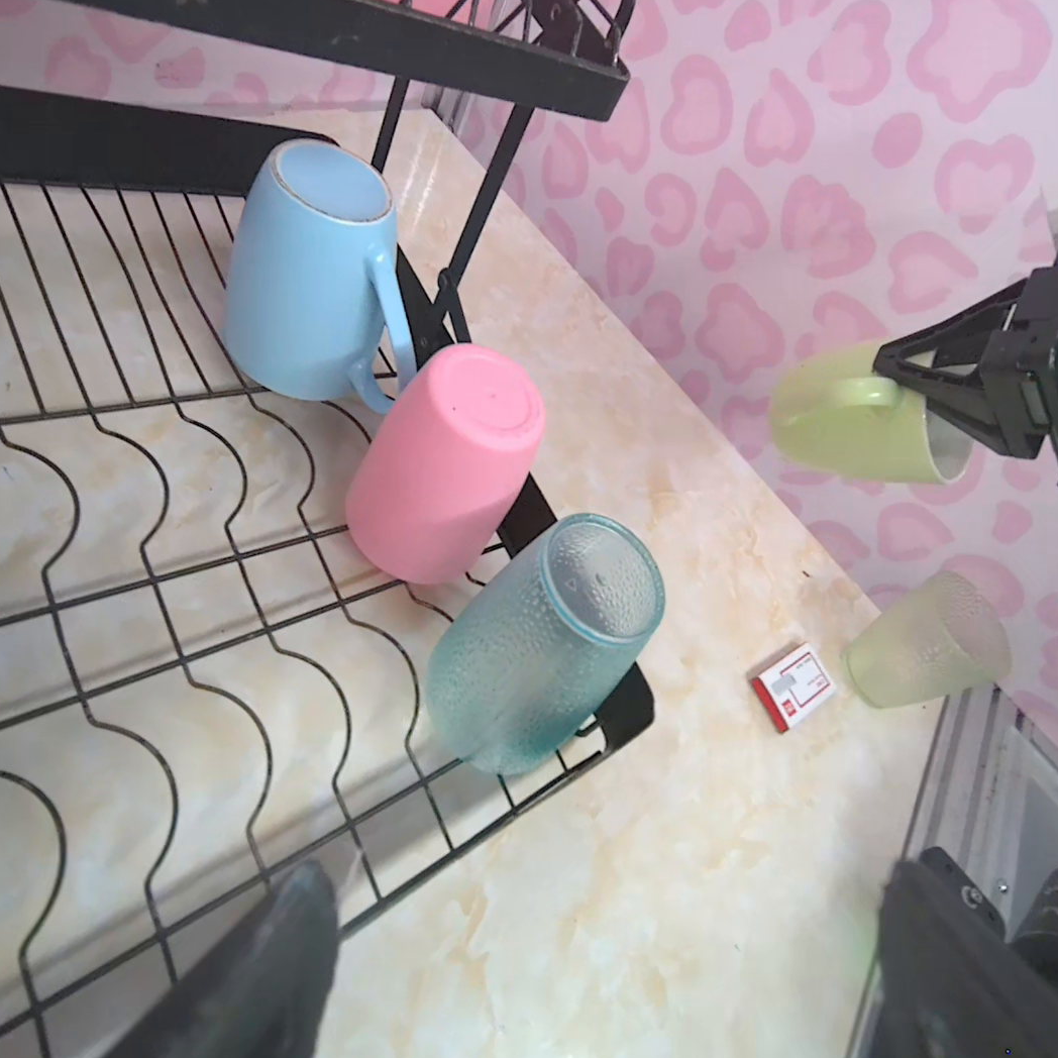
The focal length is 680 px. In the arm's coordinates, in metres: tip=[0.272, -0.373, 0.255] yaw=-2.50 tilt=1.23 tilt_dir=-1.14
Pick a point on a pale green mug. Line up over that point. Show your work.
Pale green mug: at (845, 429)
Spot straight below the gripper: (293, 1038)
Error right in the image ≈ 0.195 m
Error up in the image ≈ 0.255 m
Image right, in the arm's axes = (cos(yaw), sin(yaw)) = (cos(-2.50), sin(-2.50)) = (-0.801, -0.598)
Image up, in the arm's axes = (-sin(yaw), cos(yaw)) = (0.598, -0.801)
Move = error right × image right + error up × image up = 0.195 × (-0.801, -0.598) + 0.255 × (0.598, -0.801) = (-0.004, -0.321) m
Target = tip + move = (0.272, -0.373) + (-0.004, -0.321) = (0.268, -0.694) m
Distance to move = √((-0.004)² + (-0.321)²) = 0.321 m
Already lined up (within 0.02 m)? 0.321 ≥ 0.02, so no
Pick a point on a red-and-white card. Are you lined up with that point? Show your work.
Red-and-white card: at (798, 684)
Spot straight below the gripper: (293, 1038)
Error right in the image ≈ 0.292 m
Error up in the image ≈ 0.204 m
Image right, in the arm's axes = (cos(yaw), sin(yaw)) = (cos(-2.50), sin(-2.50)) = (-0.801, -0.598)
Image up, in the arm's axes = (-sin(yaw), cos(yaw)) = (0.598, -0.801)
Move = error right × image right + error up × image up = 0.292 × (-0.801, -0.598) + 0.204 × (0.598, -0.801) = (-0.112, -0.338) m
Target = tip + move = (0.272, -0.373) + (-0.112, -0.338) = (0.160, -0.711) m
Distance to move = √((-0.112)² + (-0.338)²) = 0.356 m
Lined up (within 0.02 m)? 0.356 ≥ 0.02, so no
